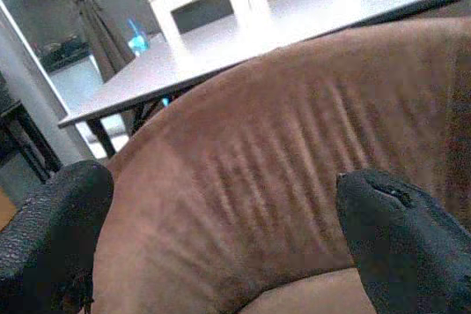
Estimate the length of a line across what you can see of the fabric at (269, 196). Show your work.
Physical size: about 40.5 cm
Edges: (212, 79), (309, 276)
Apparent size = sqrt((309 - 212)^2 + (276 - 79)^2) = 220 px
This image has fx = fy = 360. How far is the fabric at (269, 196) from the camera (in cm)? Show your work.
Depth = focal length * physical size / apparent size = 360 * 40.5 / 220 = 66.3 cm
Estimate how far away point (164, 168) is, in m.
0.618
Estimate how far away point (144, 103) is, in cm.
86.5
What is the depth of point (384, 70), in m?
0.548
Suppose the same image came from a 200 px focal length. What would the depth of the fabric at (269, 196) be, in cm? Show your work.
Depth = focal length * physical size / apparent size = 200 * 40.5 / 220 = 36.8 cm
